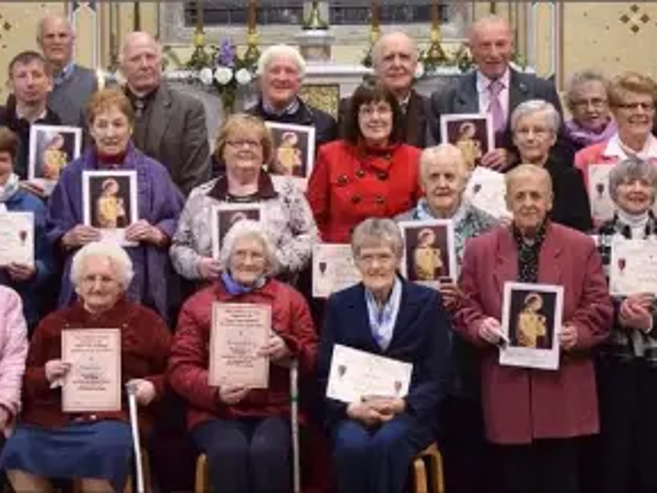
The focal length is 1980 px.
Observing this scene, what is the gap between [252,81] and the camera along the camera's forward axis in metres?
11.3

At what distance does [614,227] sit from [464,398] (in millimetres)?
885

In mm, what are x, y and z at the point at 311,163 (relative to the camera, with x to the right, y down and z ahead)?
(-72, -348, 8258)

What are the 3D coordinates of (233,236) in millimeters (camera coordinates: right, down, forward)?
(-352, -38, 7336)

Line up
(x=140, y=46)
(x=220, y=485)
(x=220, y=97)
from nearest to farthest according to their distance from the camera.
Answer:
1. (x=220, y=485)
2. (x=140, y=46)
3. (x=220, y=97)

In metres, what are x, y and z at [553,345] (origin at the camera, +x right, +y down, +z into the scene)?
(0.83, 0.37, 7.31)

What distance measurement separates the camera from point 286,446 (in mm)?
7295

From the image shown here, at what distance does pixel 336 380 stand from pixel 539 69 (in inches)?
250

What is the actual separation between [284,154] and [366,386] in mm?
1315

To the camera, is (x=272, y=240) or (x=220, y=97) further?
(x=220, y=97)

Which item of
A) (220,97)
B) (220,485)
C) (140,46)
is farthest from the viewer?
(220,97)

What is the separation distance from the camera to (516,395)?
24.2ft

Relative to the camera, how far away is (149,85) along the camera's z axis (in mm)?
8530

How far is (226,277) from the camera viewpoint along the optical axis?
740cm

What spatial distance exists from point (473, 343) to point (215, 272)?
1.02 metres

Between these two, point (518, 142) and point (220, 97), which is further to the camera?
point (220, 97)

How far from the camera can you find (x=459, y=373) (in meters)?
7.64

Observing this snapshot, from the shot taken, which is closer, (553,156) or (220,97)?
(553,156)

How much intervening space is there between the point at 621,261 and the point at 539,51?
5.89m

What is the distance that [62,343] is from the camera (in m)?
7.24

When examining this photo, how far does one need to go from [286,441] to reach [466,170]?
1330mm

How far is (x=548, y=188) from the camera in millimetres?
7425

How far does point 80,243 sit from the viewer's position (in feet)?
25.2
